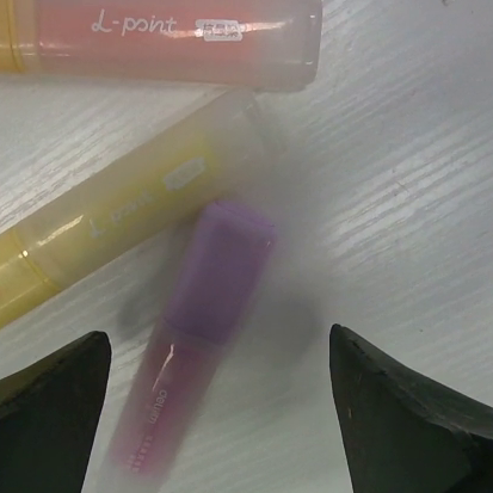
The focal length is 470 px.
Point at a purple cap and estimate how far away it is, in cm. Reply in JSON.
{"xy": [230, 246], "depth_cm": 13.5}
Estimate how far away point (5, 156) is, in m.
0.139
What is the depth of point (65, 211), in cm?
13.1
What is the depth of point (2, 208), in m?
0.144
